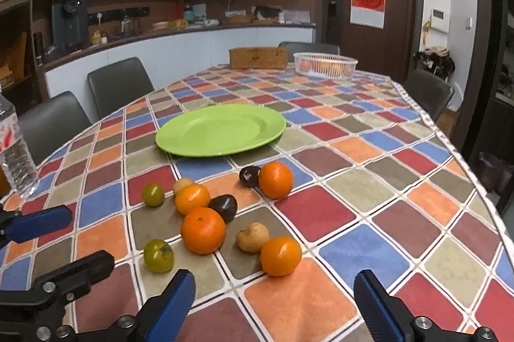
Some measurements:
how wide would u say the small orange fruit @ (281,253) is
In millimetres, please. around 33 mm
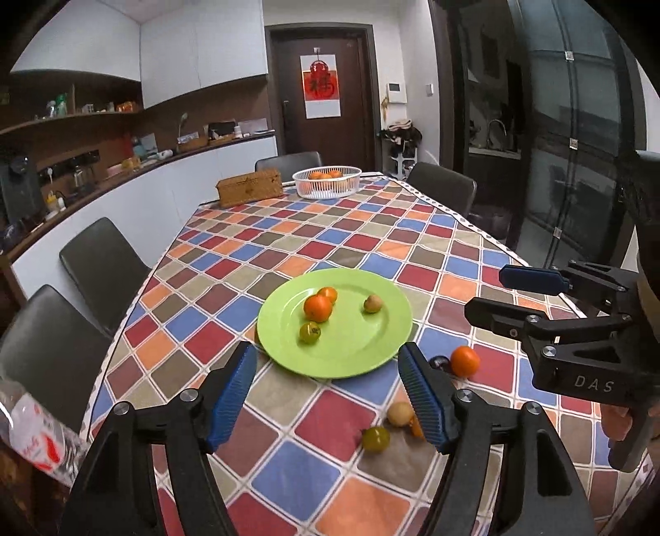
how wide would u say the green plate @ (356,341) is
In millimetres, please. around 216 mm
